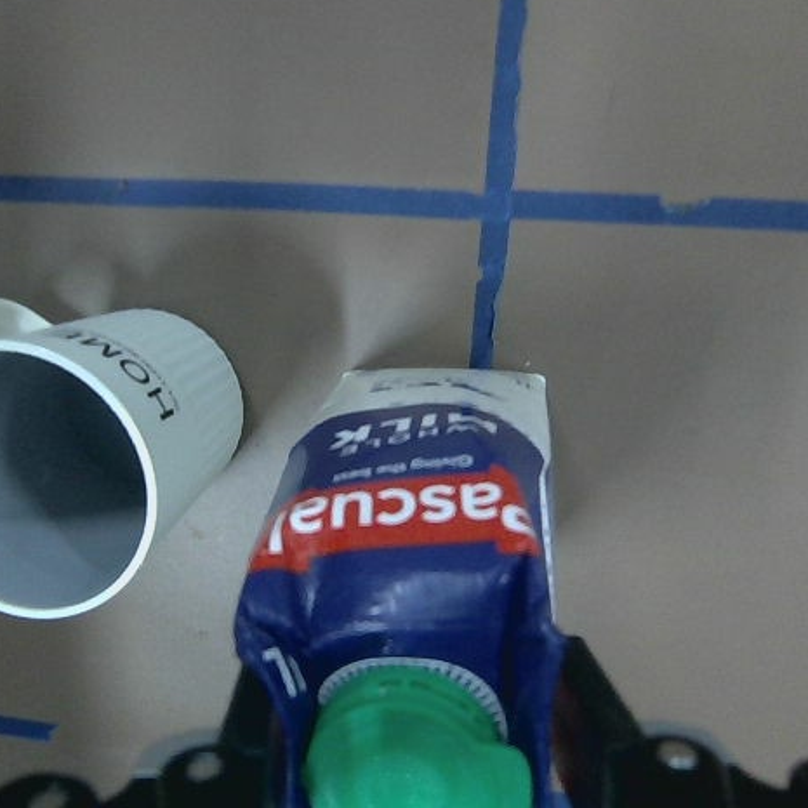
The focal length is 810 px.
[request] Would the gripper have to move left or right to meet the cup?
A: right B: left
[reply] B: left
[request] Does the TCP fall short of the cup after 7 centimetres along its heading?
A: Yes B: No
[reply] A: Yes
